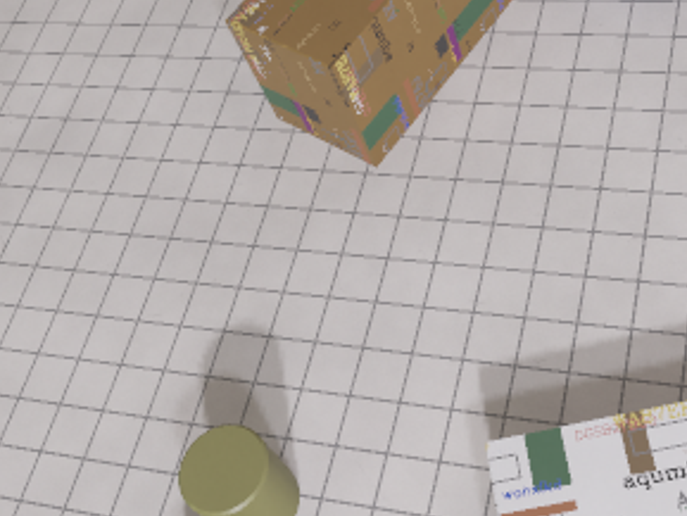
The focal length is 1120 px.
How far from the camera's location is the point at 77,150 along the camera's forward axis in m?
0.584

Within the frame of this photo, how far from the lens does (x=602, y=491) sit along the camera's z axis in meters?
0.391

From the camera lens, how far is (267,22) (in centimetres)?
48.8

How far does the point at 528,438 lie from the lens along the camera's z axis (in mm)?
408

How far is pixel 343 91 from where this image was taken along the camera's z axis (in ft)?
1.563
